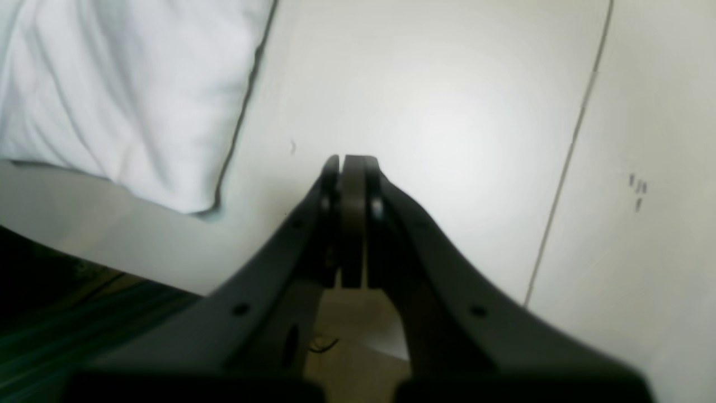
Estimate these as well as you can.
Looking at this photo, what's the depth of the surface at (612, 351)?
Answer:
Roughly 15.4 centimeters.
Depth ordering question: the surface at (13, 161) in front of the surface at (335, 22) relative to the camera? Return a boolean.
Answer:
False
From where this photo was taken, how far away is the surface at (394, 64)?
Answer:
I'd estimate 15.8 centimeters.
